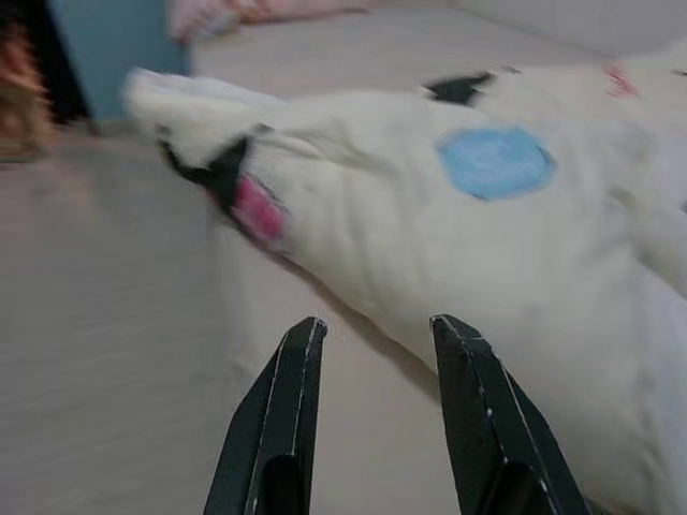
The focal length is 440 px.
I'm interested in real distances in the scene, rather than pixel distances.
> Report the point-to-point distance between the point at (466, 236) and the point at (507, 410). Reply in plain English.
Best guess: 0.209 m.
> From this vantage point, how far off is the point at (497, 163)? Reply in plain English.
I'd say 0.327 m.
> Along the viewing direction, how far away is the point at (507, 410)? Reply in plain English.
Around 0.076 m.
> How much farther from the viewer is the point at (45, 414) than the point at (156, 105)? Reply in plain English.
Roughly 0.309 m.
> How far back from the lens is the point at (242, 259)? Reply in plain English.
About 0.423 m.
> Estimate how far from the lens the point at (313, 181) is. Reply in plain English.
Its depth is about 0.366 m.
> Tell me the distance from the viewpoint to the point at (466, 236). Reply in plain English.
Maybe 0.276 m.
